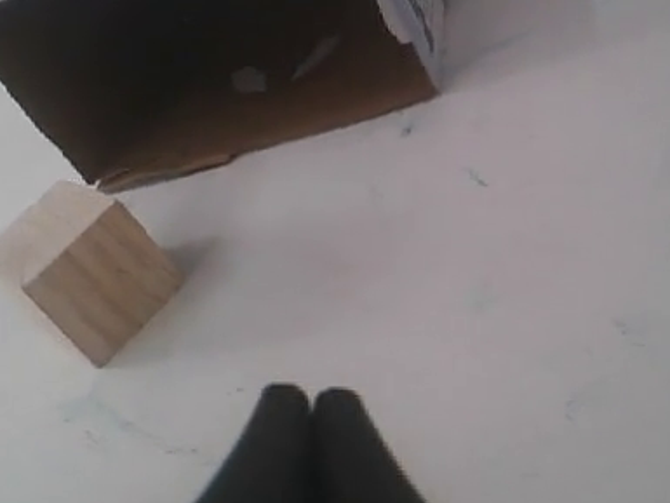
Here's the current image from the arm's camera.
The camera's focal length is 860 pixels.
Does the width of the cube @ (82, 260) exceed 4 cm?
Yes.
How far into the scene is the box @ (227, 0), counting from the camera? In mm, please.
I'd estimate 673 mm.
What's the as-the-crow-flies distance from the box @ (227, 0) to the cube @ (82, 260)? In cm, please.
34.1 cm
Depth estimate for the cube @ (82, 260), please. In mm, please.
394 mm from the camera.
